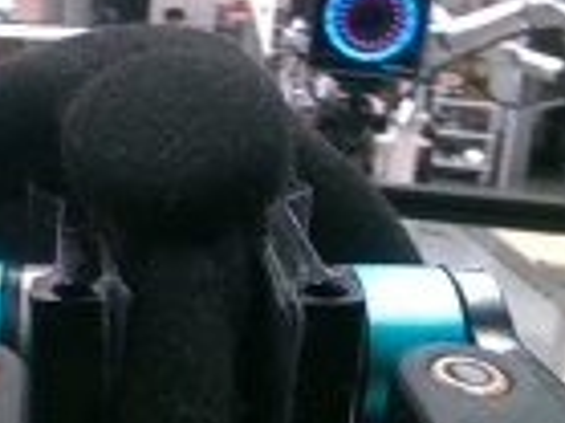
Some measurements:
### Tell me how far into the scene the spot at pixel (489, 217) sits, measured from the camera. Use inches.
46.1in.

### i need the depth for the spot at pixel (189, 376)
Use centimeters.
9.0cm.

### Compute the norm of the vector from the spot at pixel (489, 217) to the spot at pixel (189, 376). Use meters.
1.112m.

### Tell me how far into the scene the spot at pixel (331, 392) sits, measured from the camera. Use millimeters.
89mm.

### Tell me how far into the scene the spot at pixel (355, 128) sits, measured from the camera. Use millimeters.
1102mm.

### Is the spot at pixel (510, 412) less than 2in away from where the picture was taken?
No.

